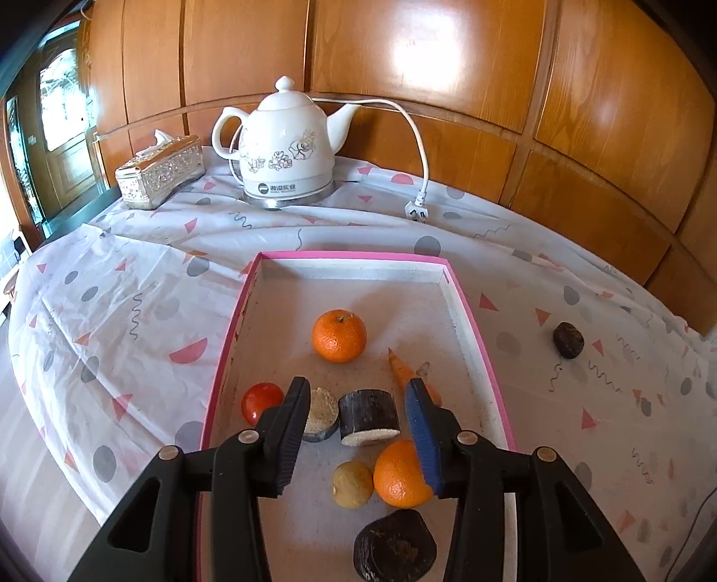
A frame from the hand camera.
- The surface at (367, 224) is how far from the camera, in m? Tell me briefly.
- About 0.315 m from the camera.
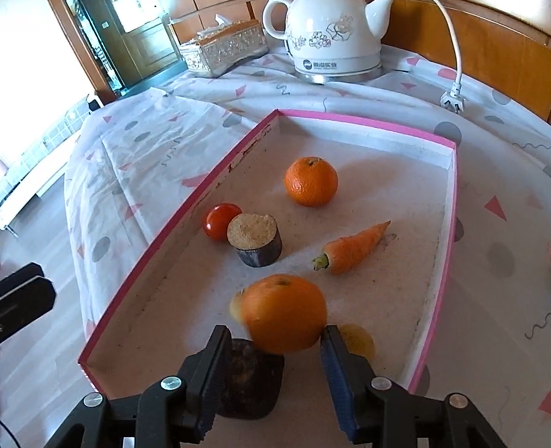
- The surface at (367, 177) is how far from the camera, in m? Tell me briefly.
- About 0.222 m from the camera.
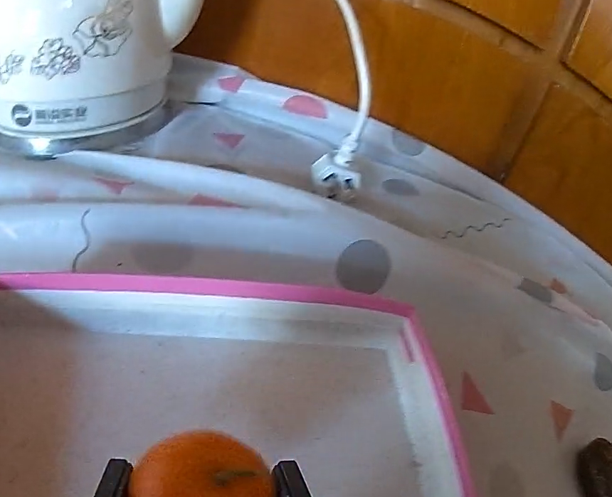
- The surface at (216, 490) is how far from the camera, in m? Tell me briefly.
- About 0.084 m from the camera.
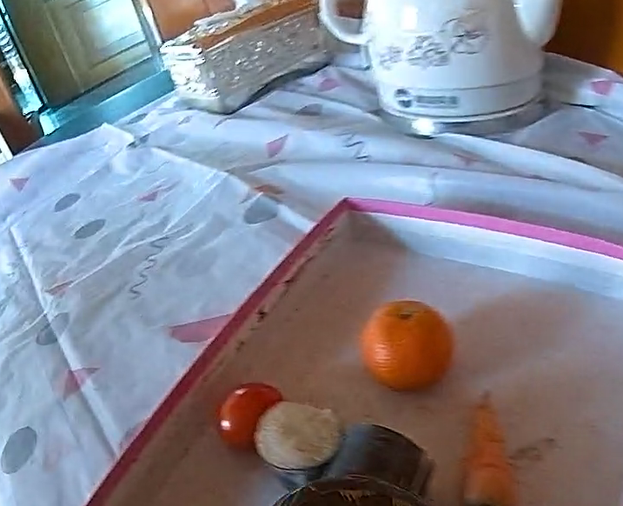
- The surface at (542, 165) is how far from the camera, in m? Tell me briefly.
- About 0.328 m from the camera.
